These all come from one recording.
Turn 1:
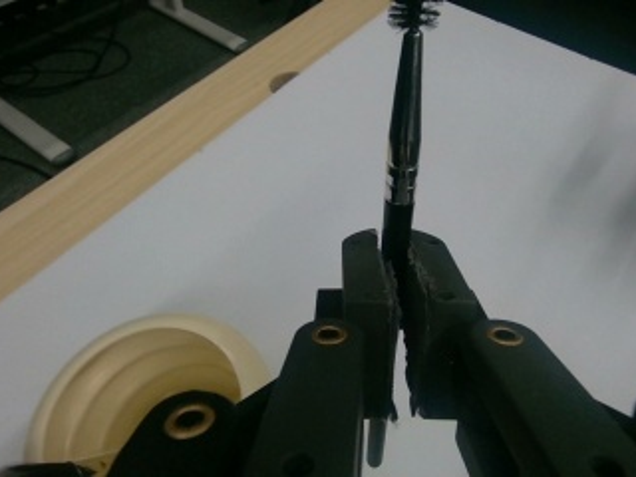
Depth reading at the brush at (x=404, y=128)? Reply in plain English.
Looks like 8.9 centimeters.

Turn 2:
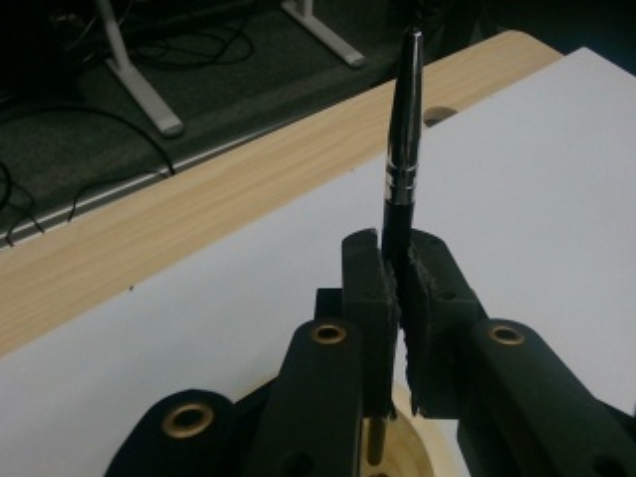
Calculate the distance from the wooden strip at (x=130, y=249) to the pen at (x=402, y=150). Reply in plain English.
Somewhere around 30.7 centimeters.

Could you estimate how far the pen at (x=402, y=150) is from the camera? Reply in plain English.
Roughly 9.1 centimeters from the viewpoint.

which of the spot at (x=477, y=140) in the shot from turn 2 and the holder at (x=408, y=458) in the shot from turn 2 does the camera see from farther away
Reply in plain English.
Looks like the spot at (x=477, y=140) in the shot from turn 2.

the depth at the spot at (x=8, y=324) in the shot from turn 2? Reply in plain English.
30.8 centimeters from the camera.

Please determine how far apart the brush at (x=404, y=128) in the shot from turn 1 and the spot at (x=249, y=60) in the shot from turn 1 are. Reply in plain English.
That's roughly 47.6 centimeters.

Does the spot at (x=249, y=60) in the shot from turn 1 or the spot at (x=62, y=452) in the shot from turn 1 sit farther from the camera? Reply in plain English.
The spot at (x=249, y=60) in the shot from turn 1.

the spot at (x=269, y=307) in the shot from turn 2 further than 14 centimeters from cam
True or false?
true

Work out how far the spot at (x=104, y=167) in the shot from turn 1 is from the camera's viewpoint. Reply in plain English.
It's 42.3 centimeters away.

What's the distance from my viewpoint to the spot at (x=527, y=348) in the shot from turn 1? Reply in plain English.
Somewhere near 6.7 centimeters.

